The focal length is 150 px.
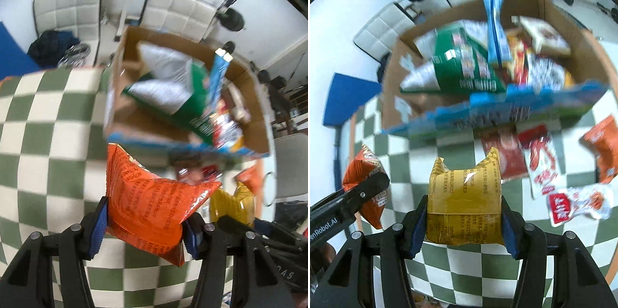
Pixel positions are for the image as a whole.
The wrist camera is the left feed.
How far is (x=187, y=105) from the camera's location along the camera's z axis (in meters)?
0.21

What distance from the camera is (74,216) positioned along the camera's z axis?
0.733ft

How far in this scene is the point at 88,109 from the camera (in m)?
0.27

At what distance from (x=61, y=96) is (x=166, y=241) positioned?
32.6cm

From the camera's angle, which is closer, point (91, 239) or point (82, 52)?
point (91, 239)

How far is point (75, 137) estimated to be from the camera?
250 mm

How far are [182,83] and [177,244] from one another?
0.22 meters

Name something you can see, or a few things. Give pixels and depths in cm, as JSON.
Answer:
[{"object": "orange snack bag", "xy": [148, 204], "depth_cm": 8.3}, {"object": "green-and-white checked rug", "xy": [29, 133], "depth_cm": 22.0}]

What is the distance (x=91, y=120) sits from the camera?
0.868 ft

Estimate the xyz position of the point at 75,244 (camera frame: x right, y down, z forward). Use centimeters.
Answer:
(-4.0, 4.7, 5.6)

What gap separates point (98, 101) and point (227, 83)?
1.014ft

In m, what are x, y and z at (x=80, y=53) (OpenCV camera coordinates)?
(-0.391, -0.568, 0.583)

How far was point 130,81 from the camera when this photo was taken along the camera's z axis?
29.6cm

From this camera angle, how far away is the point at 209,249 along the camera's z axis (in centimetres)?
5.8

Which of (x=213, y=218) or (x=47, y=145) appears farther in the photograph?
(x=47, y=145)

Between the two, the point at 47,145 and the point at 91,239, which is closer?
the point at 91,239

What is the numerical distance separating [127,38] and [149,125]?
0.668 ft

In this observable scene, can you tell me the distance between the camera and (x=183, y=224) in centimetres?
8.7
